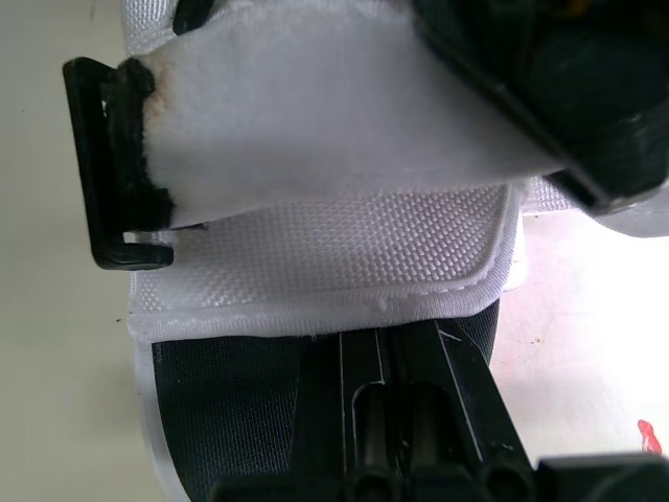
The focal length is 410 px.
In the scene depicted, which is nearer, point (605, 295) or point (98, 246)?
point (98, 246)

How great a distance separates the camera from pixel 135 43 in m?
0.074

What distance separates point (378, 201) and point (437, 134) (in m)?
0.019

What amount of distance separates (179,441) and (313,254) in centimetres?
6.0

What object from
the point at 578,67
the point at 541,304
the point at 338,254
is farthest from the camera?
the point at 541,304

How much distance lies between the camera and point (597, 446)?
0.136 metres

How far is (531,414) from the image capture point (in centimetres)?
13.4

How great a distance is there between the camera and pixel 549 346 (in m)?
0.142

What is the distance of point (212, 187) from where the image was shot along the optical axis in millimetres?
64

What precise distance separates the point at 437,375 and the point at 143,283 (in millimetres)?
57

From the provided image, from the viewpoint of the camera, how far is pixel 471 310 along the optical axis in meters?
0.076

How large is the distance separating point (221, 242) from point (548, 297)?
12.2 centimetres

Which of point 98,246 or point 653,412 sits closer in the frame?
point 98,246

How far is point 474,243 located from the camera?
77 mm

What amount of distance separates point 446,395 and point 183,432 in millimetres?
68

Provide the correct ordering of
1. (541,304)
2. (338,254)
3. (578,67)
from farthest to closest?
(541,304) > (338,254) > (578,67)

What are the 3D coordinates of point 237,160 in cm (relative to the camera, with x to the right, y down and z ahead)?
(-1.5, -1.4, 6.1)

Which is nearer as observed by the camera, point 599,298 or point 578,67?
point 578,67

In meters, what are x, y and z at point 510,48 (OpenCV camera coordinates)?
(0.023, -0.028, 0.055)

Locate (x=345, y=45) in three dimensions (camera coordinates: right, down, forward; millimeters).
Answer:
(1, -29, 57)

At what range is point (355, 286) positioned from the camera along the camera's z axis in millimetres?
73

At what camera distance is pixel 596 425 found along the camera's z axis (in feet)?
0.451

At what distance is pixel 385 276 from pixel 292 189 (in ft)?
0.074
